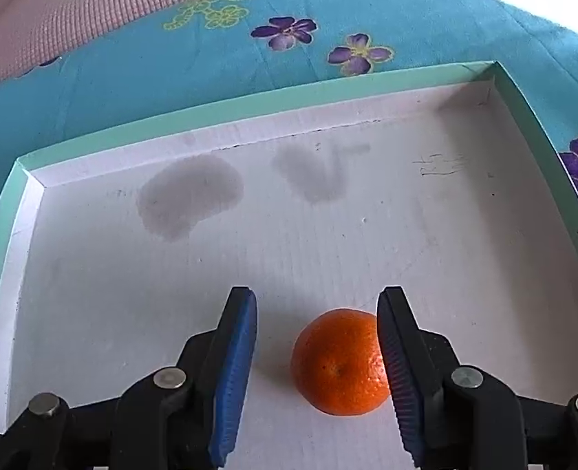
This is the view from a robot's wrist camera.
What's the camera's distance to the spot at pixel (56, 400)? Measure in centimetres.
7.2 centimeters
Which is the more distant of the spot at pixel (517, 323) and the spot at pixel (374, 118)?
the spot at pixel (374, 118)
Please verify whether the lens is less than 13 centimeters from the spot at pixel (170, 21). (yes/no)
no
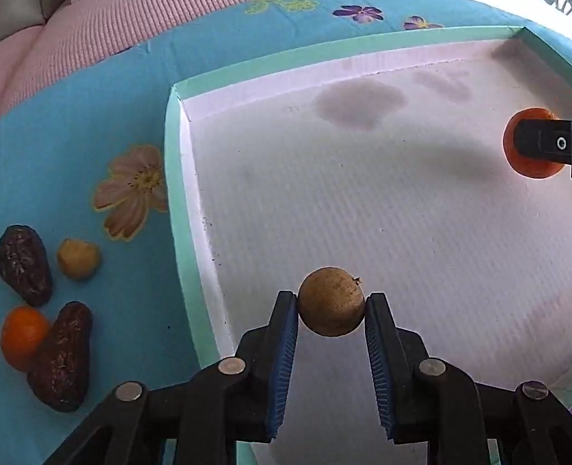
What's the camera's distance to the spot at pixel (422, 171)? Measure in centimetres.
17.4 centimeters
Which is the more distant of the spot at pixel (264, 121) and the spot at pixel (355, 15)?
the spot at pixel (355, 15)
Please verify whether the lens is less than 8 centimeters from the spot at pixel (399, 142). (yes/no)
no
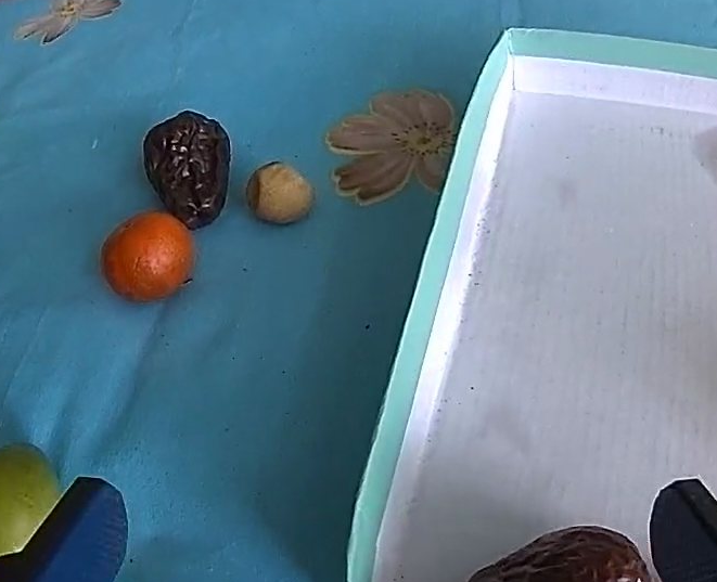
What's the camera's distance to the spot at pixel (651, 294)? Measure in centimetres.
20.5 centimeters
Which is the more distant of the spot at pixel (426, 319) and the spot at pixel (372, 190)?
the spot at pixel (372, 190)
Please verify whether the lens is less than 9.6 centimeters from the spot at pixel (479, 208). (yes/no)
no
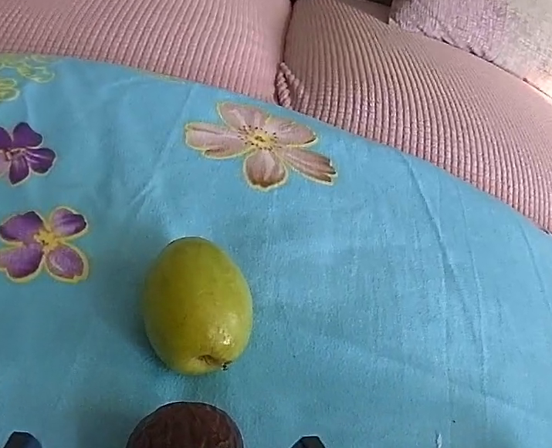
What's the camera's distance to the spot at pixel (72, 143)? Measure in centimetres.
22.4 centimeters
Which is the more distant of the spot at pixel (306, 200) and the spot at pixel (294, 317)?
the spot at pixel (306, 200)
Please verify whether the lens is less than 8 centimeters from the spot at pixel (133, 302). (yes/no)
no
